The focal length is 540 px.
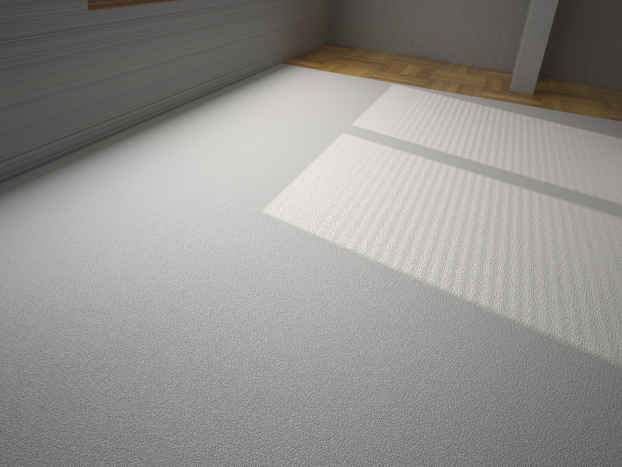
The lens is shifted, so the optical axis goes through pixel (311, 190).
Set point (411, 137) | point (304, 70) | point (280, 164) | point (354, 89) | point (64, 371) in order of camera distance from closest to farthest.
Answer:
point (64, 371)
point (280, 164)
point (411, 137)
point (354, 89)
point (304, 70)

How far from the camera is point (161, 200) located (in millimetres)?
2311

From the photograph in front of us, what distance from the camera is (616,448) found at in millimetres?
1339

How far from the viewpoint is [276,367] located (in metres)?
1.48

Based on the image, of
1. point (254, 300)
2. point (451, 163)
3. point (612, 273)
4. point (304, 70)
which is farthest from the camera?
point (304, 70)

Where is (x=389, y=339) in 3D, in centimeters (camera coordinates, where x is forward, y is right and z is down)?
(163, 24, 45)

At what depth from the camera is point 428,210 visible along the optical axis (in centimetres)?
246

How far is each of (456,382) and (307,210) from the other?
3.48 ft

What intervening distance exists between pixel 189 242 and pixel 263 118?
5.22 feet

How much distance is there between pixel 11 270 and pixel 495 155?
261 cm

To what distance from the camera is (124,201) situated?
2.28 m

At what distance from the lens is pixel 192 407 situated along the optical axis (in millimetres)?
1333

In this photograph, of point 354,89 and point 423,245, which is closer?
point 423,245

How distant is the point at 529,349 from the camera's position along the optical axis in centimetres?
165

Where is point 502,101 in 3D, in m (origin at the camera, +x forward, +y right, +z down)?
(4.45, 1.58, -0.73)

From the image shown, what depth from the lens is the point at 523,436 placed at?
52.9 inches

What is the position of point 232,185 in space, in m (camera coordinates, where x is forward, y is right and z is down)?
(2.51, -0.37, -0.02)

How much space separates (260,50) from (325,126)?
4.63 ft

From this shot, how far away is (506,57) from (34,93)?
4696 millimetres

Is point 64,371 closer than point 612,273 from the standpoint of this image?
Yes

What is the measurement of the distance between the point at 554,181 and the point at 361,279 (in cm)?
158

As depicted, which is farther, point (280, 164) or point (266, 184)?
point (280, 164)

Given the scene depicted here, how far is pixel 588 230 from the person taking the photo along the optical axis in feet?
7.96
